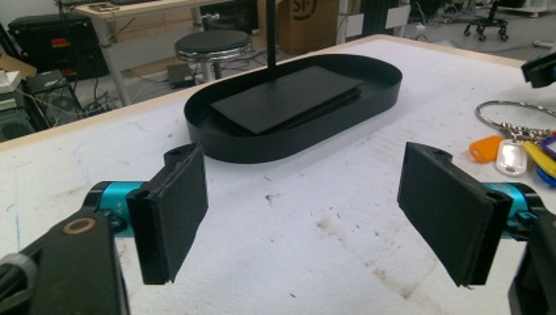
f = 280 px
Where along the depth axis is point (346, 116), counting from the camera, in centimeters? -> Somewhere near 30.6 centimeters.
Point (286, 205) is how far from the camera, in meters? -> Approximately 0.229 meters.
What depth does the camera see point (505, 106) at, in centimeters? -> I'd estimate 35.1 centimeters.
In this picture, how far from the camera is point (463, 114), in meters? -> The depth is 0.338 meters.
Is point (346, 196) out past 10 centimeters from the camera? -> Yes.
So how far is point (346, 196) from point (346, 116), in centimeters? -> Around 10.6 centimeters, point to point.
